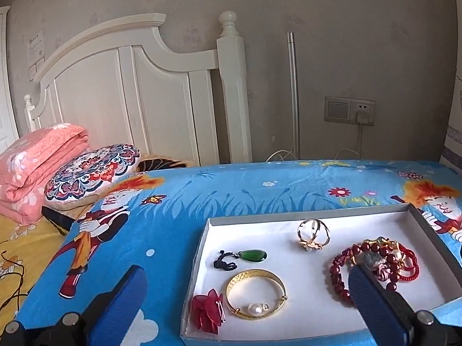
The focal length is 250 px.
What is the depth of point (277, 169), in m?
0.495
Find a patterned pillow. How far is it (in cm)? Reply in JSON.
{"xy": [80, 182], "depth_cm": 60.4}
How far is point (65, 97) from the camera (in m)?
0.958
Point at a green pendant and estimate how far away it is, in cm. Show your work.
Location: (252, 255)
Edge pixels: (239, 255), (266, 255)
Apparent span = 266 - 239 = 27 px
Real span ≈ 3.3 cm
Depth = focal length · real span / apparent span = 250 · 3.3 / 27 = 30.6 cm
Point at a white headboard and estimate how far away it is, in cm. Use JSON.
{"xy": [115, 80], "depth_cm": 84.8}
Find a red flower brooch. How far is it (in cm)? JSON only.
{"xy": [208, 314], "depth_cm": 18.5}
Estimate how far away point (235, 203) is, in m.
0.405
